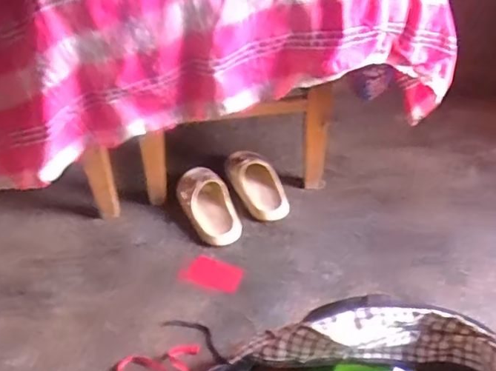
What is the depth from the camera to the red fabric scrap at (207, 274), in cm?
105.4
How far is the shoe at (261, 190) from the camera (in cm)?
118.4
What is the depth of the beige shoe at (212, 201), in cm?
115.2
